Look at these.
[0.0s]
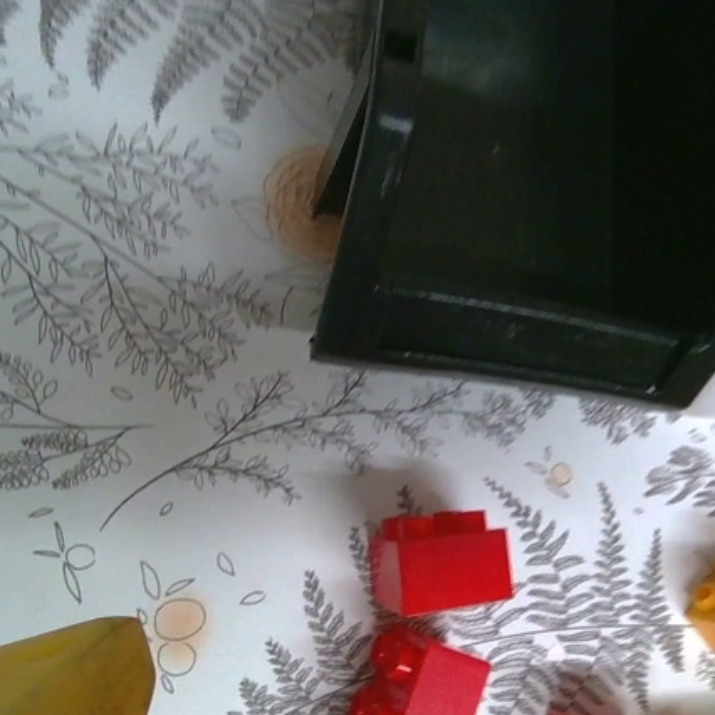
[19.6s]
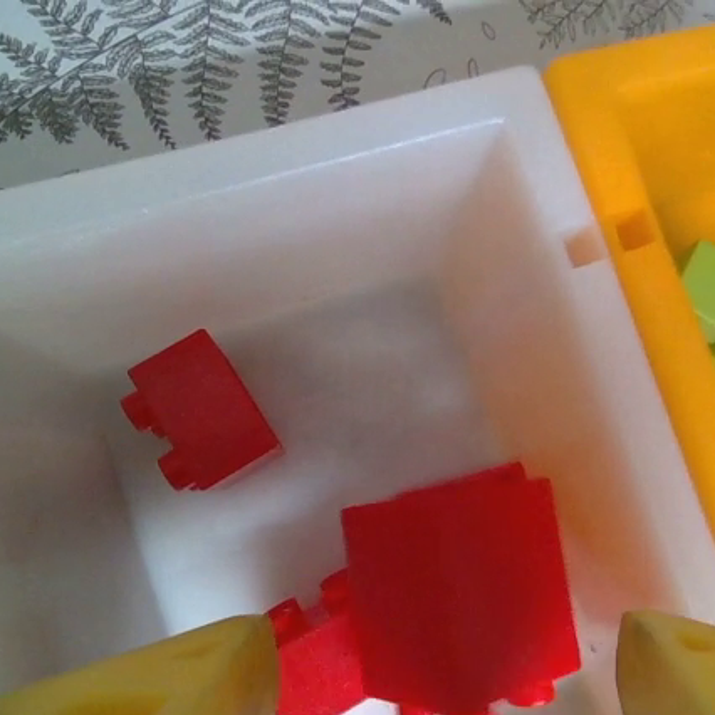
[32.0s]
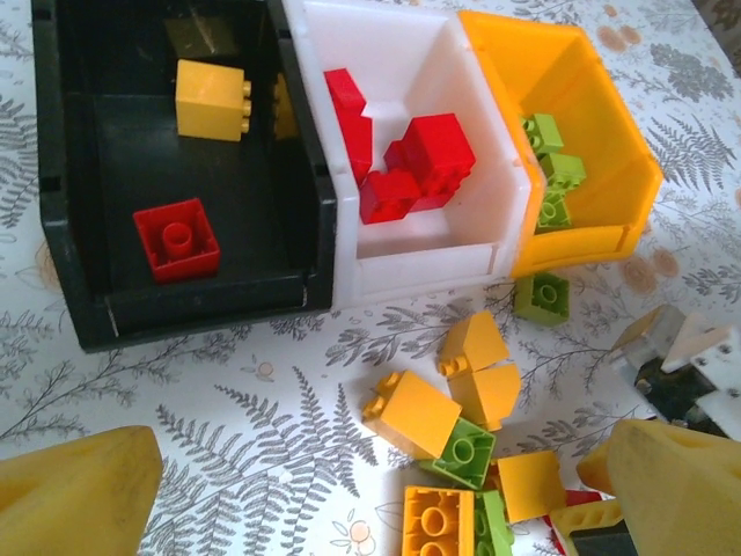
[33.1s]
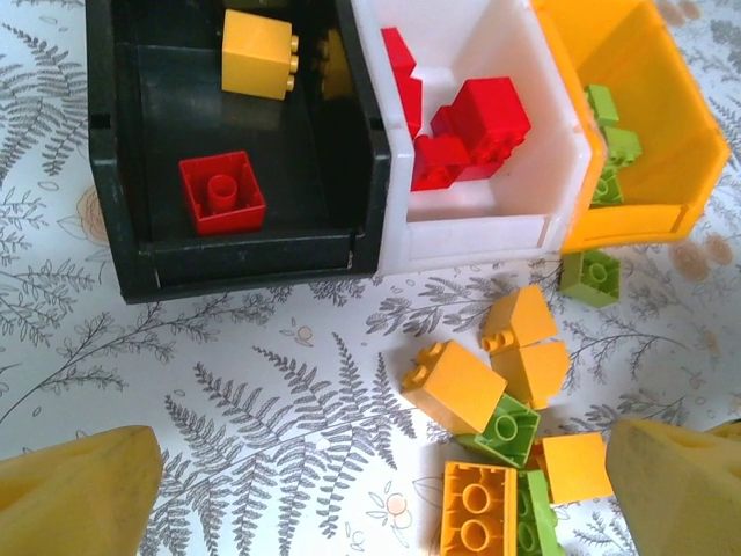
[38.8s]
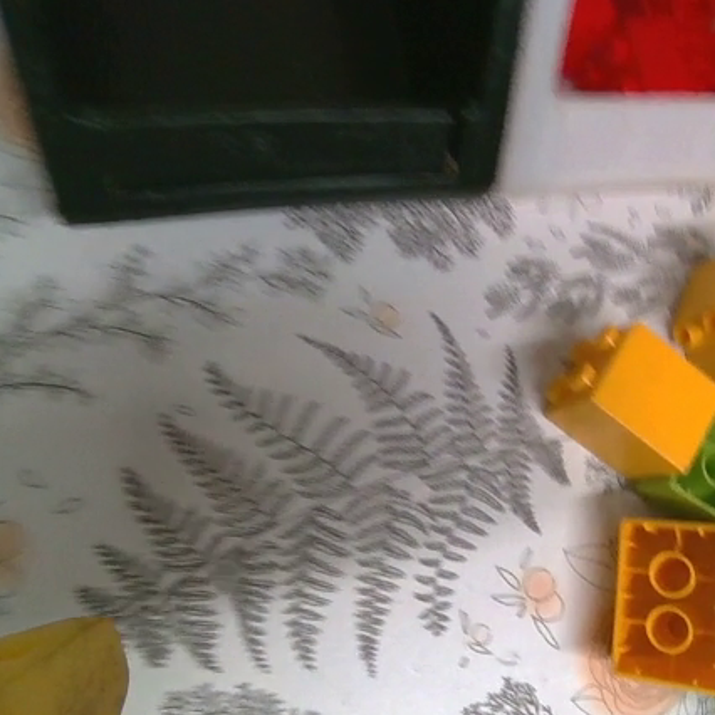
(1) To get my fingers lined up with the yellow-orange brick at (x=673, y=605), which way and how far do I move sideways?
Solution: Right by 7.1 centimeters.
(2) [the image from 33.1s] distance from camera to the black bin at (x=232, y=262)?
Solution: 20.9 centimeters.
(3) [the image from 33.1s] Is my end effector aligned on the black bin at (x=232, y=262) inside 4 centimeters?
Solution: No.
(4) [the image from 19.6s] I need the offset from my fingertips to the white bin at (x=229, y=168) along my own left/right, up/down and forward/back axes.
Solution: Left by 3.6 centimeters; up by 6.0 centimeters; forward by 4.3 centimeters.
